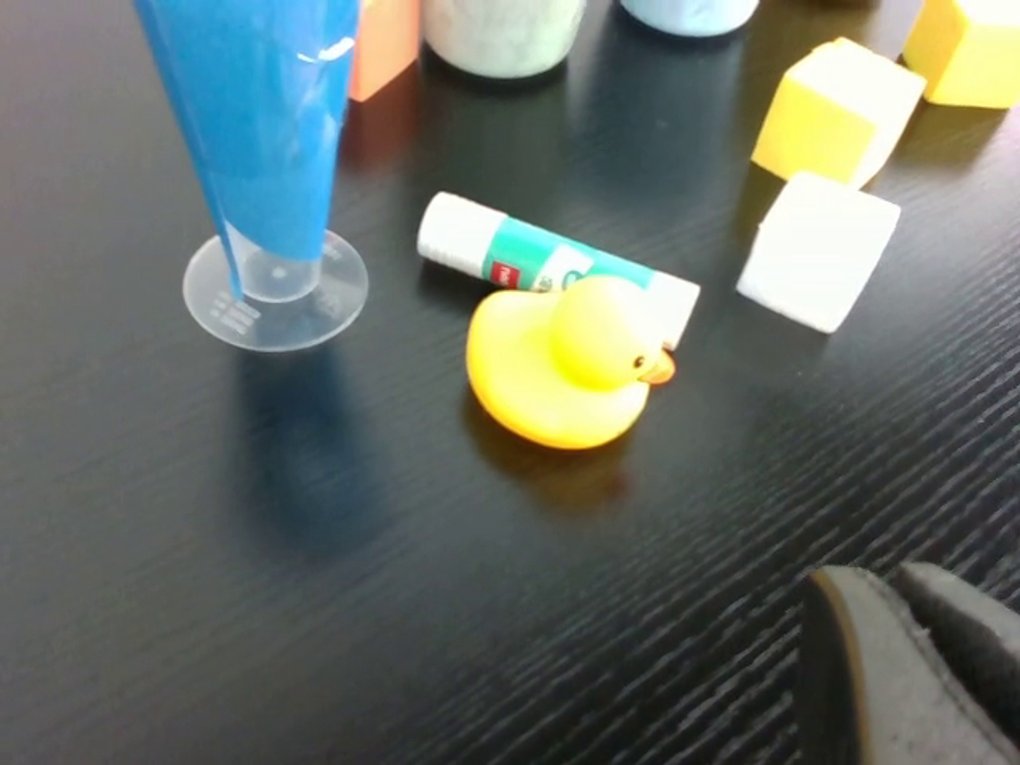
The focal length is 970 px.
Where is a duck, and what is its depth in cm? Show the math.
Location: (564, 365)
Endpoints: (468, 382), (663, 350)
Apparent span = √((663 − 468)² + (382 − 350)²) = 198 px
Real span ≈ 5.3 cm
Distance = focal length × real span ÷ apparent span = 970 × 5.3 ÷ 198 = 26.0 cm
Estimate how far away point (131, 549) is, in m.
0.23
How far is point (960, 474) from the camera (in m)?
0.27
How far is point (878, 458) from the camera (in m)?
0.27
